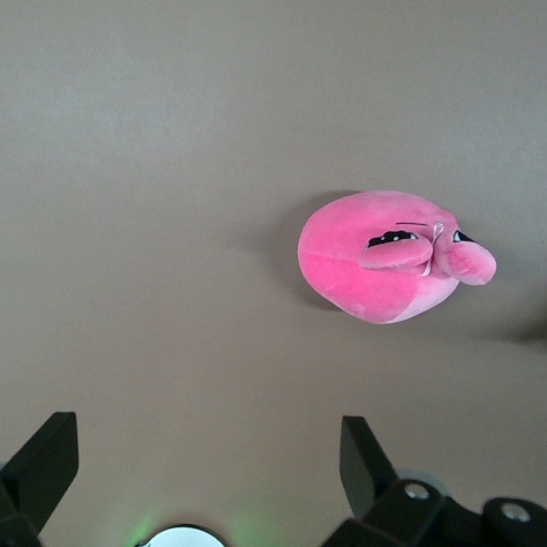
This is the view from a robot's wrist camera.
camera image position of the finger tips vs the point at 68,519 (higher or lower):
higher
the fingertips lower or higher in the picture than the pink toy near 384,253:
lower
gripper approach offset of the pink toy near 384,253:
24.7cm
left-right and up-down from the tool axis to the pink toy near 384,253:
right: 14.3cm, then up: 6.0cm
